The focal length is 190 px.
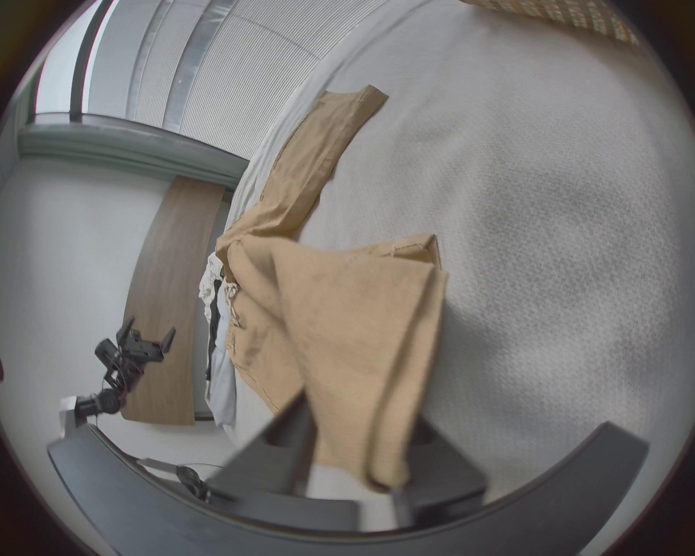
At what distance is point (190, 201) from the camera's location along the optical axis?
3.197ft

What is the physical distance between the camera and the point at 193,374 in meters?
0.695

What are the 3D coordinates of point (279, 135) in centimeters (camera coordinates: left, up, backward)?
(19.4, 41.6, -44.2)

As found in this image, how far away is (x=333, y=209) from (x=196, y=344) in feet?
3.416

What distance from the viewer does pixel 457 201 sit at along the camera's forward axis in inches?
3.07

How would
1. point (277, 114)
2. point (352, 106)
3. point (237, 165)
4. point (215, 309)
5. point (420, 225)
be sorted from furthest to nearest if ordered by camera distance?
point (237, 165) > point (277, 114) > point (215, 309) > point (352, 106) > point (420, 225)

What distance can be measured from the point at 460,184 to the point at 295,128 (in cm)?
39.5

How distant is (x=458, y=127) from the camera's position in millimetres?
78

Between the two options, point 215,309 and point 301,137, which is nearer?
point 301,137

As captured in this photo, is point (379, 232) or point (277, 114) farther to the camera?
point (277, 114)

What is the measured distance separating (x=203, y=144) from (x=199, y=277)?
92.5 cm

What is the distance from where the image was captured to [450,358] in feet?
0.232

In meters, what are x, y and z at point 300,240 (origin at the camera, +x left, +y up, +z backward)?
(0.051, 0.043, -0.202)

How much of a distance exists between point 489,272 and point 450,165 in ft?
0.199

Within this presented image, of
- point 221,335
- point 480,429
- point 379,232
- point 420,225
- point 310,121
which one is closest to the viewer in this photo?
point 480,429

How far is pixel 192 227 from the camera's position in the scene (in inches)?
37.06

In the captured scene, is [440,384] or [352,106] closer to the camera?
[440,384]

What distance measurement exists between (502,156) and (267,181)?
442 mm

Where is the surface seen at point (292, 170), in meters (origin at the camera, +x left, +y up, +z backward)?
(0.082, 0.163, -0.252)

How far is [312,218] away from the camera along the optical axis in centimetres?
18.9

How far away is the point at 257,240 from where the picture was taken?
0.174 metres

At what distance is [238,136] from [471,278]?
4.942ft

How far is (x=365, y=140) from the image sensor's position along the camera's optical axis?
142mm
